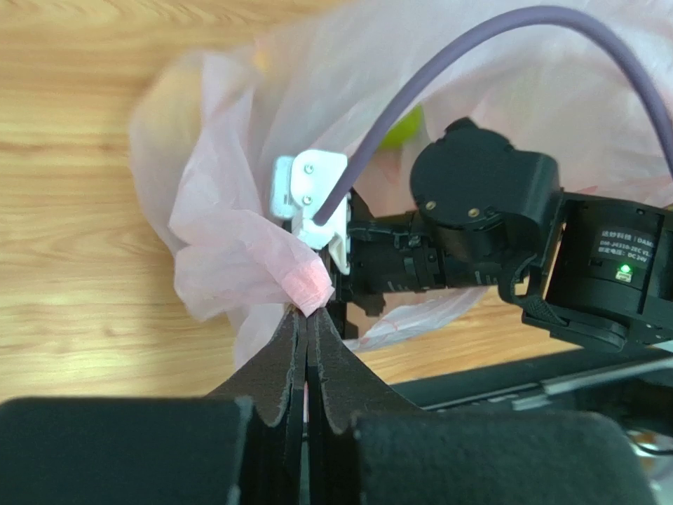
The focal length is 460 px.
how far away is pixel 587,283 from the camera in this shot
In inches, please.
9.9 inches.
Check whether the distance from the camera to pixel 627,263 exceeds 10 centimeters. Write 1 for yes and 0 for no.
1
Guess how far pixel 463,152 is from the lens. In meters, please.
0.234 meters.
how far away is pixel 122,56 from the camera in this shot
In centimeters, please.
40.2 centimeters.
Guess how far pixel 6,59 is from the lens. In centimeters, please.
36.2 centimeters.
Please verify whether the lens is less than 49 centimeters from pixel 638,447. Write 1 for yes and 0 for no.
0
